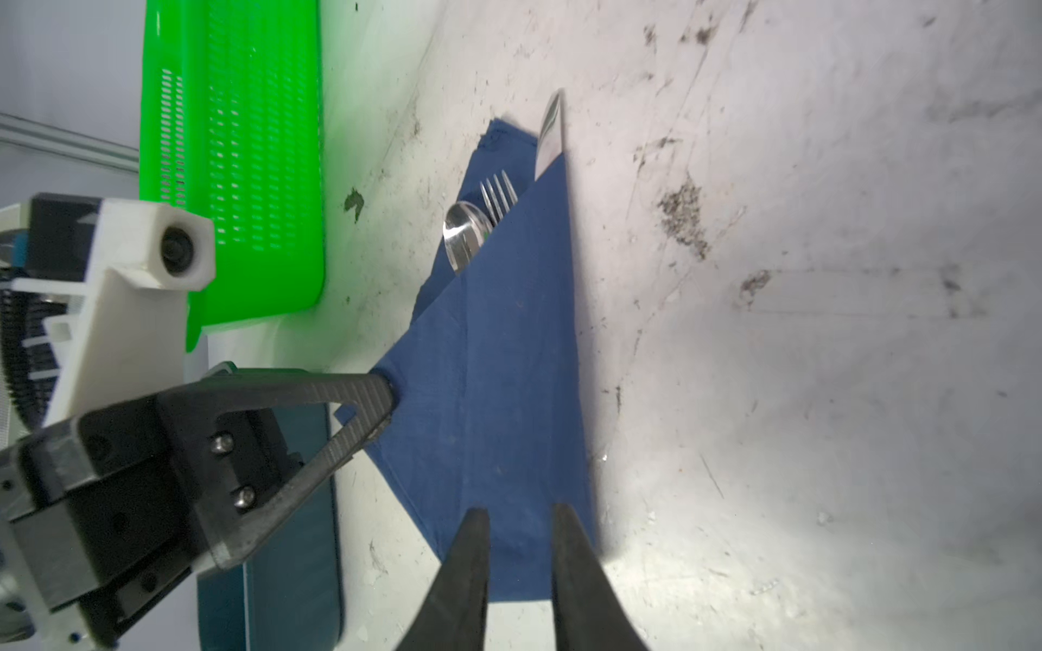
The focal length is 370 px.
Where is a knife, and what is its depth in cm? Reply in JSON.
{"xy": [551, 134], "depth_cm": 17.4}
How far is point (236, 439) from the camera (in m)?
0.145
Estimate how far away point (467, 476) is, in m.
0.158
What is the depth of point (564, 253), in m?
0.158
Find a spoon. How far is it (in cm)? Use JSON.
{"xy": [468, 227], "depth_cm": 18.5}
